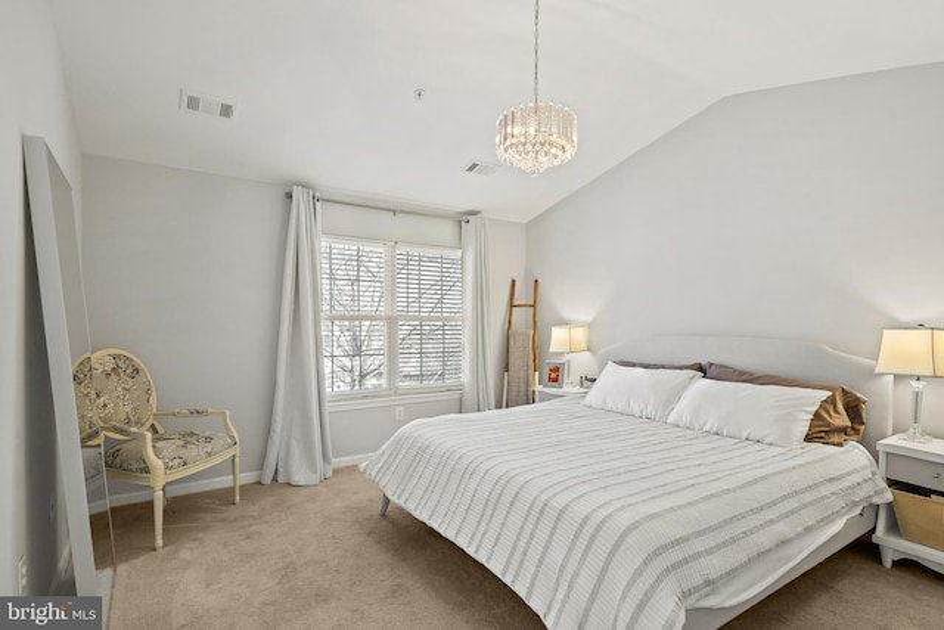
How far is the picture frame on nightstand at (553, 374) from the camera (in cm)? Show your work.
Edges: (555, 360), (555, 388)
Actual span ≈ 26.6 cm
Span in the image = 388 − 360 = 28 px
Focal length ≈ 480 px
Distance = focal length × actual span / span in the image = 480 × 26.6 / 28 = 456.0 cm
